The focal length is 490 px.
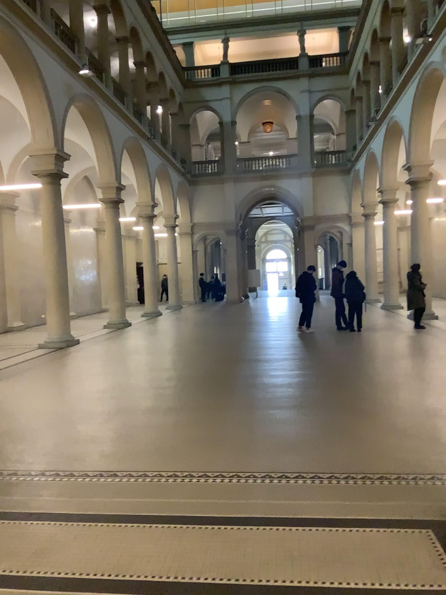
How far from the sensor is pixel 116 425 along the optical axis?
4957 mm

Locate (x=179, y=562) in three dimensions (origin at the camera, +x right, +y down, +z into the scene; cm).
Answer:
(-23, 148, 268)

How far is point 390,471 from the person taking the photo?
372 cm

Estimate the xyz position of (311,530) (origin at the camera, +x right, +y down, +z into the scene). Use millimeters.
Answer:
(543, 1454, 2998)

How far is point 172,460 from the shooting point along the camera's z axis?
416cm

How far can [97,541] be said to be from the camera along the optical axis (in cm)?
295

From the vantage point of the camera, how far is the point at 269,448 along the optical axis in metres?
4.33

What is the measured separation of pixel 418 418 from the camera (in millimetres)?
4758

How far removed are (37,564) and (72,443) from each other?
6.01 feet

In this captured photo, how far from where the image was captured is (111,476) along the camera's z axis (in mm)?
3873

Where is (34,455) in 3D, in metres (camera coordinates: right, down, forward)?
(-1.63, 1.43, 4.28)

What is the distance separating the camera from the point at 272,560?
2.67 meters

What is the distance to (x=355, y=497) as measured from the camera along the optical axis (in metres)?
3.38

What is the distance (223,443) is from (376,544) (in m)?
1.88
